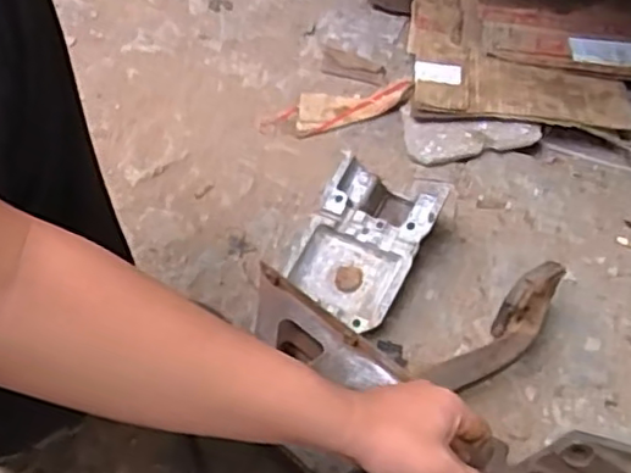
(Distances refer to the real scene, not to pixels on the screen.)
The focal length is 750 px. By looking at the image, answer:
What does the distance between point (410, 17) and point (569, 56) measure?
0.25 metres

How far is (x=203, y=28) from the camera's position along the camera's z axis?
47.25 inches

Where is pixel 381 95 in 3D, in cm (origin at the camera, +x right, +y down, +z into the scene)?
(9.6, -20.6, 109.1)

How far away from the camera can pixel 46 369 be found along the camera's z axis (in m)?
0.42

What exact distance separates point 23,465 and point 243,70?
2.135 feet

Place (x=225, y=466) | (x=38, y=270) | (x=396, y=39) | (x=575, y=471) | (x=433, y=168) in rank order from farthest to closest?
(x=396, y=39) > (x=433, y=168) > (x=225, y=466) > (x=575, y=471) > (x=38, y=270)

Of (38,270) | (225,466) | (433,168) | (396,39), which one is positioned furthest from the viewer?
(396,39)

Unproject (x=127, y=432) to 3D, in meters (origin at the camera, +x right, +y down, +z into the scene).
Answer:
(-0.193, 0.201, 0.764)

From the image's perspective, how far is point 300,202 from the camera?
3.230ft

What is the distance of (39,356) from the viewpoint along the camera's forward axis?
1.361 feet

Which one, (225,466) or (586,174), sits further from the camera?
(586,174)

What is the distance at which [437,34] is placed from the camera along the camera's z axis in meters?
1.13

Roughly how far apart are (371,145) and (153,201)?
31.5cm

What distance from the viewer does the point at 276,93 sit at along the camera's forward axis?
3.625 feet

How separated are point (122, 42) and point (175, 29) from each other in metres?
0.09

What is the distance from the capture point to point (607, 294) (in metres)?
0.90

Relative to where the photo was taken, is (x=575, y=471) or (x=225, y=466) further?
(x=225, y=466)

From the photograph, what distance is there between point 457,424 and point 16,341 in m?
0.32

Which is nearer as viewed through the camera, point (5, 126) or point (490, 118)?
point (5, 126)

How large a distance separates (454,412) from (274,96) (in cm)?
66.3

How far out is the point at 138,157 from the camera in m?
1.02

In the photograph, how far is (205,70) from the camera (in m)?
1.13

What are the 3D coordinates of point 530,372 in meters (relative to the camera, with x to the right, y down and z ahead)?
(0.238, 0.151, 0.830)
